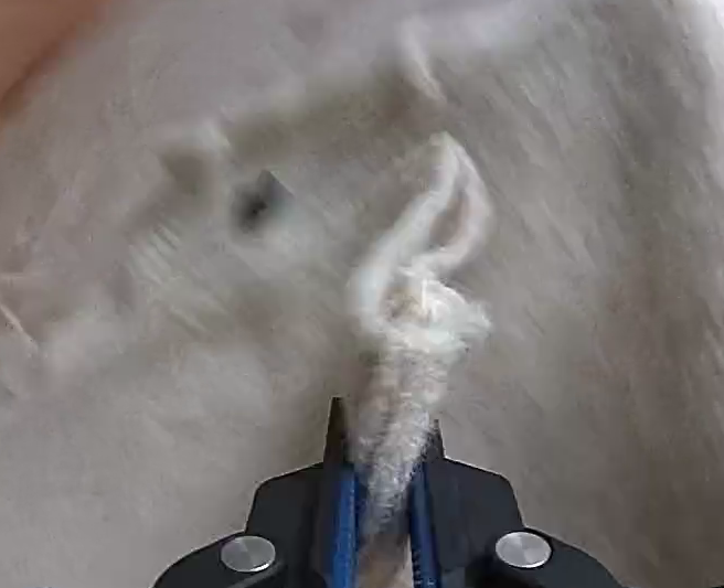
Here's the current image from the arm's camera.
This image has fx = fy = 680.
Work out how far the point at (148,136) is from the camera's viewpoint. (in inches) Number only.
13
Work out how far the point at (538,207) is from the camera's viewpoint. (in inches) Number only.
6
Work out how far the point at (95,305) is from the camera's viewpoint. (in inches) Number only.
11
